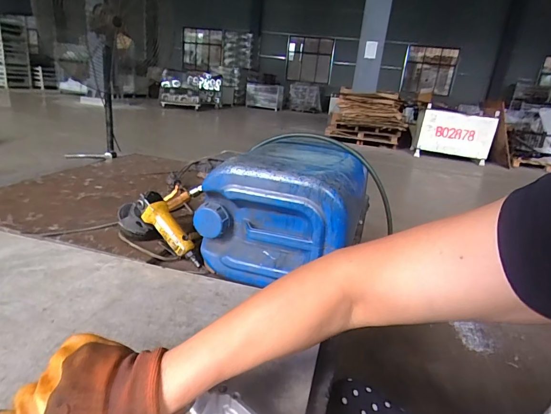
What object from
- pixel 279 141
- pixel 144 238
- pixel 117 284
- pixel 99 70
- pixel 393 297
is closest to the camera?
pixel 393 297

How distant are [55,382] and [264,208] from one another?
1.290ft

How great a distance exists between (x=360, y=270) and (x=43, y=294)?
0.531m

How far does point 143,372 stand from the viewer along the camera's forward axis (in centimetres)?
31.6

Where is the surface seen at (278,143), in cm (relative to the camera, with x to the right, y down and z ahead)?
(0.6, -15.7, 86.6)

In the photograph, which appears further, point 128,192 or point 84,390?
point 128,192

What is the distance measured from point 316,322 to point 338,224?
296mm

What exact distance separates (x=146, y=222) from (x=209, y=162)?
0.678 metres

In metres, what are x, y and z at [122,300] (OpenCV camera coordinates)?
(-0.252, 0.153, 0.578)

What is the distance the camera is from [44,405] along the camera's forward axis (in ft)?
0.959

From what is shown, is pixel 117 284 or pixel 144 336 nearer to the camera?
pixel 144 336

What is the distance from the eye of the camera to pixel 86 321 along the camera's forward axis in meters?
0.528

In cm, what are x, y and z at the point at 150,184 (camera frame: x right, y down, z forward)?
(-43.9, -7.8, 123.7)

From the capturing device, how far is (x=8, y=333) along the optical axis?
0.489 meters

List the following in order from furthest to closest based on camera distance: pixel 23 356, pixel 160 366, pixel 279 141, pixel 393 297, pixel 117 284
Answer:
pixel 279 141 > pixel 117 284 > pixel 23 356 > pixel 160 366 > pixel 393 297

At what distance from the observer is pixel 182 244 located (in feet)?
2.412

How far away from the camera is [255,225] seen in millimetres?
671

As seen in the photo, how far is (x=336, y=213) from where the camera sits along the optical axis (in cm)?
59.2

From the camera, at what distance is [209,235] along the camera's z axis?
661 millimetres

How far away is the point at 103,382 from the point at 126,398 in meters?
0.025

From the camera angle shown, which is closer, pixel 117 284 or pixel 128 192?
pixel 117 284

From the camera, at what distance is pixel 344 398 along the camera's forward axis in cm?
49.2
